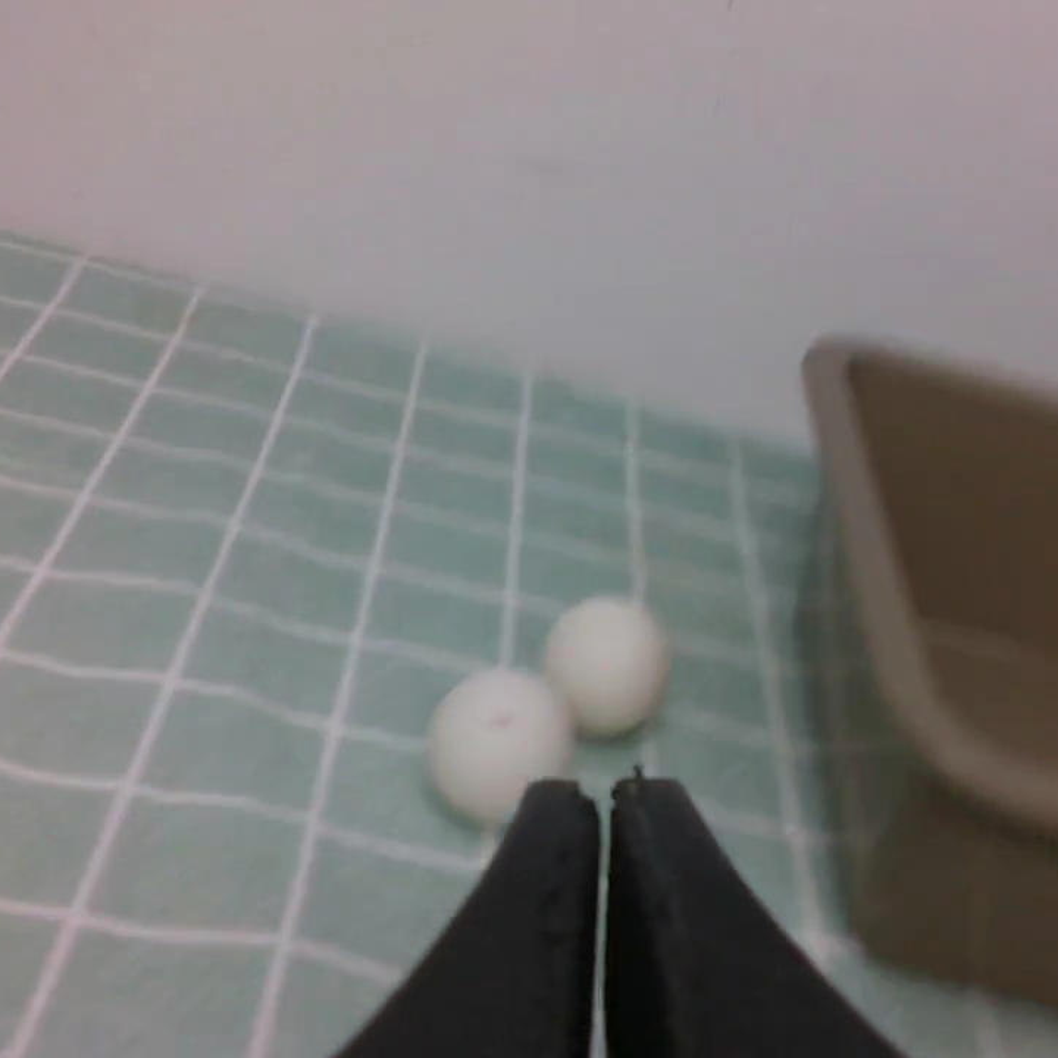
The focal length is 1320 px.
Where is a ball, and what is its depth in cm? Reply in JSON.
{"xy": [610, 651], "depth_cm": 38.8}
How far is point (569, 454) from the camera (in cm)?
54.2
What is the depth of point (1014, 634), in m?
0.51
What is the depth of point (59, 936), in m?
0.29
